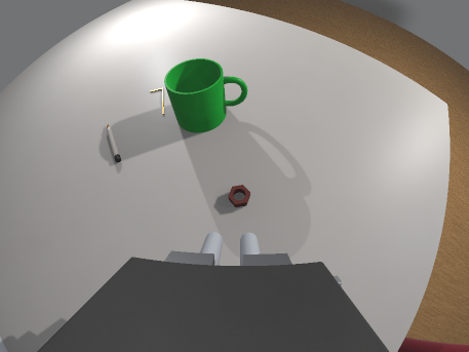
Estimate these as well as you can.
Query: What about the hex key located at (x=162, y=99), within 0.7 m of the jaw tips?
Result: yes
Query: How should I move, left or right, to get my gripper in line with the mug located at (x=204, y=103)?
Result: left
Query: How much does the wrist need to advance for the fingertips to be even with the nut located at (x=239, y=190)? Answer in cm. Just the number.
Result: 16.3
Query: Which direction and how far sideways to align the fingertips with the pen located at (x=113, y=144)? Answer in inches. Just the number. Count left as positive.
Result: +8.4
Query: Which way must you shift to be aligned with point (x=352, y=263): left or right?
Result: right
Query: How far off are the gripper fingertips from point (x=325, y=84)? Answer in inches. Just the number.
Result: 15.8
